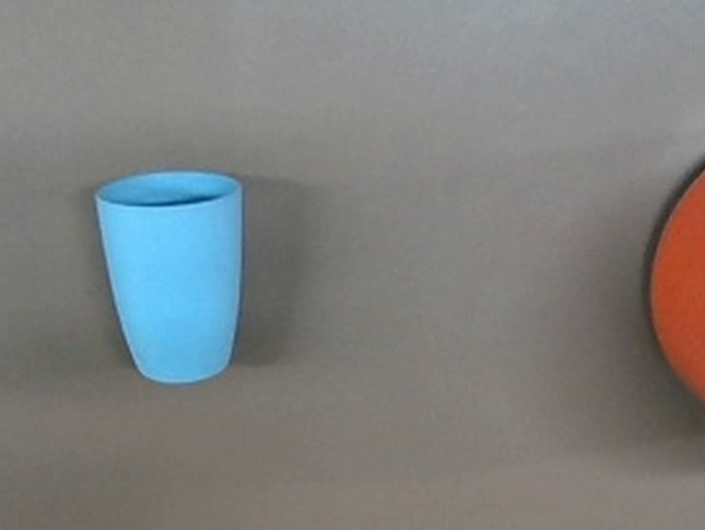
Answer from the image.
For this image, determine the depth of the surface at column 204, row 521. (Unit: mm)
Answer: about 632 mm
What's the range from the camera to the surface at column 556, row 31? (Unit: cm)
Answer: about 55.6 cm
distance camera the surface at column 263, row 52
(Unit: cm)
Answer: about 55.9 cm
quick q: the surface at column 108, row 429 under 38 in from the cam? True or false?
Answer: true
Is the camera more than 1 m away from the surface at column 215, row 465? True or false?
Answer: false
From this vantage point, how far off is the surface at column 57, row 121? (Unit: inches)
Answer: about 22.4 in
